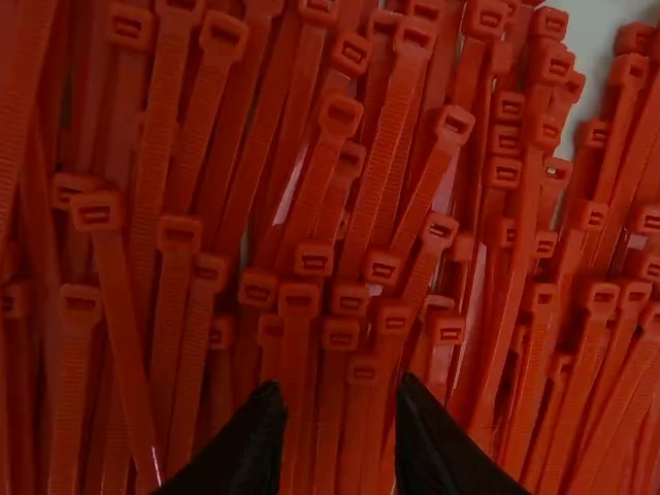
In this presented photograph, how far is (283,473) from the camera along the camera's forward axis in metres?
0.106

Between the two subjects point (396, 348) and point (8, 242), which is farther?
point (396, 348)

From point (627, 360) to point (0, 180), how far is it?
0.548 feet

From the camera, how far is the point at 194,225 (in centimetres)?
8.9

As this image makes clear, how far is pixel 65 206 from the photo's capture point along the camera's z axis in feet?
0.280

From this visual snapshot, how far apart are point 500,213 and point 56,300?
110mm

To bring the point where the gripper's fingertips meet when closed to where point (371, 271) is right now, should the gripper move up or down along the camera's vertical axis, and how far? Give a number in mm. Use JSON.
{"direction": "up", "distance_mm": 29}

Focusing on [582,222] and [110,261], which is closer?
[110,261]

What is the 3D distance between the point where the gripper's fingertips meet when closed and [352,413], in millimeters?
15

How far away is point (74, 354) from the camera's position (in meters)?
0.090

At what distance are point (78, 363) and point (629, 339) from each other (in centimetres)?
14.8

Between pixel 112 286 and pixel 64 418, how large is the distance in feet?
0.109

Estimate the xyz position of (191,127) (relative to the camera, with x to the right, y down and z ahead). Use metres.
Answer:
(-0.032, -0.027, 0.087)

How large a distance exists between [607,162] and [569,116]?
17mm

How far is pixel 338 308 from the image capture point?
10.0 cm

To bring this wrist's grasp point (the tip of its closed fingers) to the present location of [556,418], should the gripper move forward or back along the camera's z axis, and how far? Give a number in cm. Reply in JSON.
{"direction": "forward", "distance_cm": 2.7}

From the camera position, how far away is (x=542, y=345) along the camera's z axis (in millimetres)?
115

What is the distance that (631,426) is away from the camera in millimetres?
128

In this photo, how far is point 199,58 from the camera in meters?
0.087

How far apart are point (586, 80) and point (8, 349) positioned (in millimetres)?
162

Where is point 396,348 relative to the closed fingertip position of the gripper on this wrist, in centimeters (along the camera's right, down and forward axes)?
(1.5, -0.9, 1.2)

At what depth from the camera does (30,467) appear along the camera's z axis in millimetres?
93

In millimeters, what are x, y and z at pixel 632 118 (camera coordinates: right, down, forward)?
(85, -38, 115)

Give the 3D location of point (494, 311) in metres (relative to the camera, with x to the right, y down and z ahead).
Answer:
(0.042, 0.017, 0.110)
